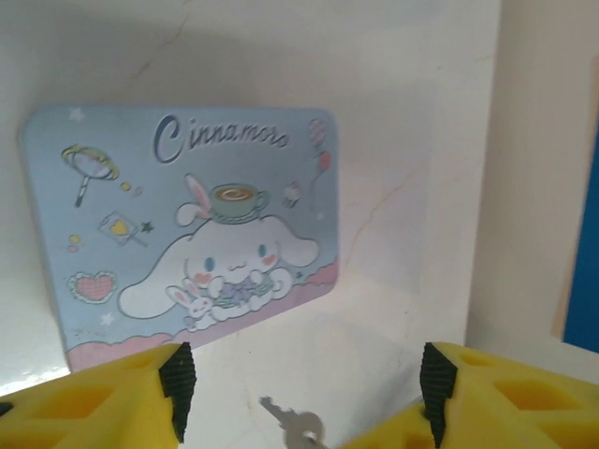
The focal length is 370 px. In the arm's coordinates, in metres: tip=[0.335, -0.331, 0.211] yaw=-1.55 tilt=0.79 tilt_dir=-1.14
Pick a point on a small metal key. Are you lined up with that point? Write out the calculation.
Small metal key: pixel (302, 427)
Where the gripper would land if lowered straight down: (144, 270)
Error right in the picture ≈ 0.171 m
Error up in the picture ≈ -0.224 m
Picture right, in the arm's axes = (cos(yaw), sin(yaw)) = (cos(-1.55), sin(-1.55)) = (0.021, -1.000)
Picture up, in the arm's axes = (-sin(yaw), cos(yaw)) = (1.000, 0.021)
Move = error right × picture right + error up × picture up = 0.171 × (0.021, -1.000) + (-0.224) × (1.000, 0.021) = (-0.220, -0.176) m
Goal = tip + move = (0.335, -0.331) + (-0.220, -0.176) = (0.115, -0.507) m
Length of the move = √((-0.220)² + (-0.176)²) = 0.282 m
Lined up (within 0.02 m)? 0.282 ≥ 0.02, so no
